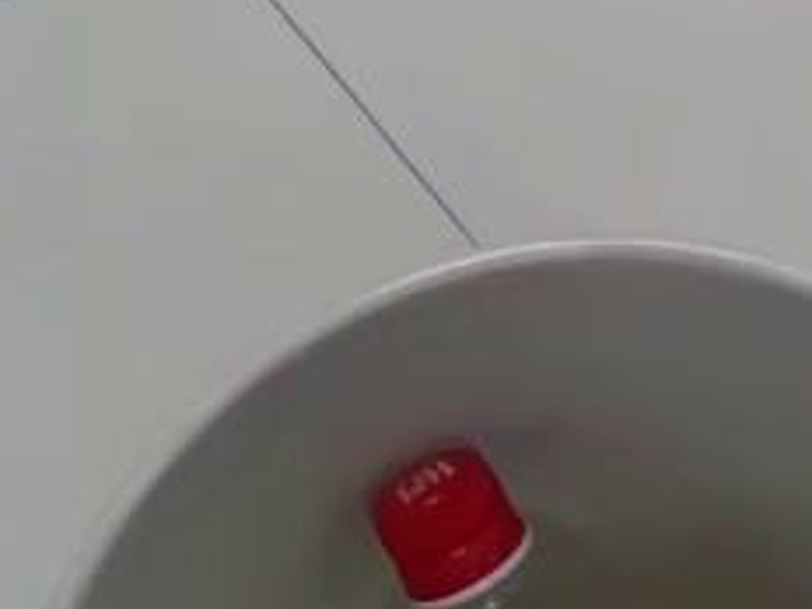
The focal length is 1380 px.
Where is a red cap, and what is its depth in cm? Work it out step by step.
Position in the image: (449, 519)
Opposite edges: (417, 464), (479, 590)
Span in the image = √((479 - 417)² + (590 - 464)²) = 140 px
True span ≈ 3.2 cm
Distance from the camera = focal length · true span / span in the image = 1380 · 3.2 / 140 = 31.5 cm
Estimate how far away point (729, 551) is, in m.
0.343
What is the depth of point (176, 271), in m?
0.624
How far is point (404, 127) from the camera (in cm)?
64.9
